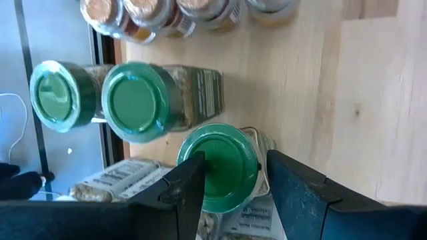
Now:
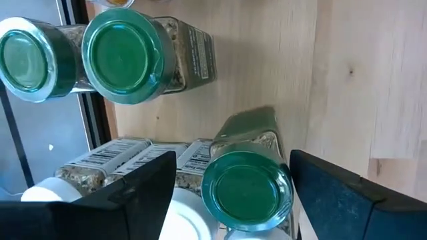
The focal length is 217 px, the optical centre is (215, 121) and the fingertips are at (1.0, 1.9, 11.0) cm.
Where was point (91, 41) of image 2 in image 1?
[109, 87]
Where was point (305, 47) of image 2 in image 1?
[309, 88]
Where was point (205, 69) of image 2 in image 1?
[212, 105]
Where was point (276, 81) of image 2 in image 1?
[281, 117]
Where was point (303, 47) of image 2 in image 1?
[308, 88]
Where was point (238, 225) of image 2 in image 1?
out of view
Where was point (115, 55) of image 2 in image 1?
[129, 101]
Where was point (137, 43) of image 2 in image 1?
[147, 92]
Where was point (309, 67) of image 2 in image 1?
[313, 108]
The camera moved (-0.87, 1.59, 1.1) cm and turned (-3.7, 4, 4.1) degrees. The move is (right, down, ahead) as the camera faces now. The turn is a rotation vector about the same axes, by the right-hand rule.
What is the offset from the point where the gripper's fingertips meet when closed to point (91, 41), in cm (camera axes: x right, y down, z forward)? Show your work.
Same point in image 1: (109, 87)
Lens distortion: small
Corrected for the turn = (109, 87) rotated by (3.7, -4, -4.1) degrees = (85, 80)
Parallax in y = 80 - 41 = 39 px
Pixels from centre = 80 - 121 = -41 px
Depth = (focal length × move down - pixels from centre × move ahead) / parallax = (217 × 1.59 - (-41) × 1.1) / 39 = (345.03 - (-45.1)) / 39 = 390.13 / 39 = 10.0 cm
Right of the camera = (x - centre x) × depth / focal length = (91 - 215) × 10.0 / 217 = -5.7 cm
Down from the camera = (y - centre y) × depth / focal length = (41 - 121) × 10.0 / 217 = -3.7 cm
From the fingertips = (right, down, depth) - fingertips = (-5.7, -3.7, 10.0) - (1.0, 1.9, 11.0) = (-6.7, -5.6, -1.0) cm
Between the fingers? no
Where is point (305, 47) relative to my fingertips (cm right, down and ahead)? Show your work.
Same point in image 1: (309, 88)
Lens distortion: small
Corrected for the turn = (309, 88) rotated by (3.7, -4, -4.1) degrees = (290, 69)
Parallax in y = 69 - 47 = 22 px
Pixels from centre = 69 - 121 = -52 px
Depth = (focal length × move down - pixels from centre × move ahead) / parallax = (217 × 1.59 - (-52) × 1.1) / 22 = (345.03 - (-57.2)) / 22 = 402.23 / 22 = 18.3 cm
Right of the camera ≈ 7.7 cm
Down from the camera ≈ -6.4 cm
From the fingertips = (right, down, depth) - fingertips = (7.7, -6.4, 18.3) - (1.0, 1.9, 11.0) = (6.7, -8.3, 7.3) cm
Between the fingers? no
